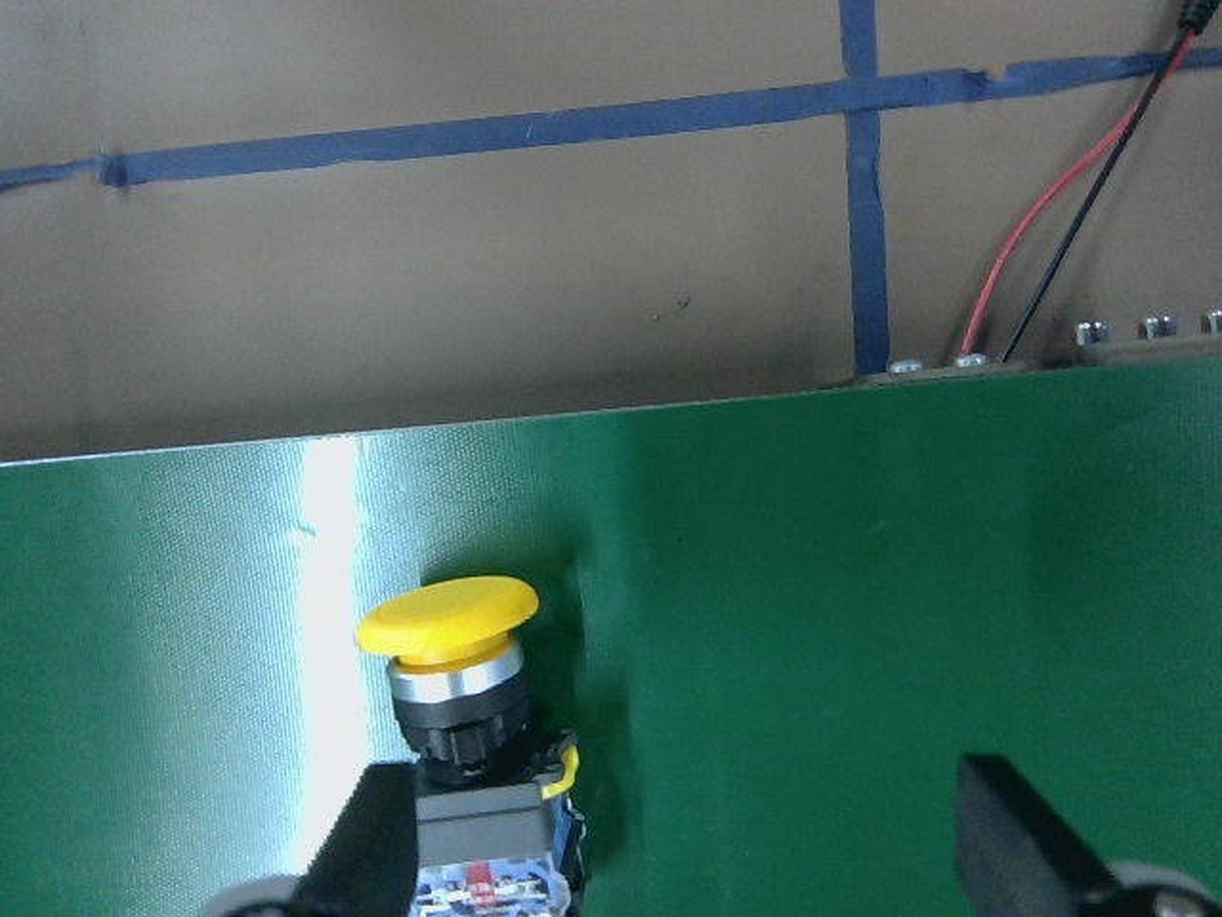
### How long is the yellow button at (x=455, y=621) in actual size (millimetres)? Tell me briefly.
The physical length of the yellow button at (x=455, y=621) comes to roughly 40 mm.

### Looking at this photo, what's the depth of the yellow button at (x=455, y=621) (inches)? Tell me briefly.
The yellow button at (x=455, y=621) appears at a camera distance of 7.6 in.

